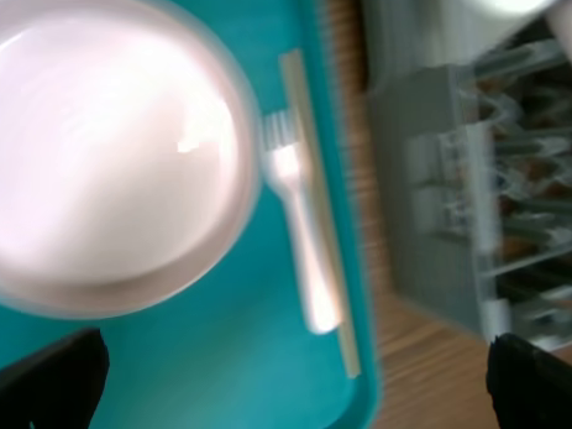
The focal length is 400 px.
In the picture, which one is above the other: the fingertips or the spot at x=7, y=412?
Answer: The fingertips
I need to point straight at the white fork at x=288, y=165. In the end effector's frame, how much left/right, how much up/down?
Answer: 0.7 cm left, 2.2 cm down
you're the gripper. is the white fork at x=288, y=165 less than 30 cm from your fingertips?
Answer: Yes
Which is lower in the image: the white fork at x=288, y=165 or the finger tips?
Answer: The finger tips
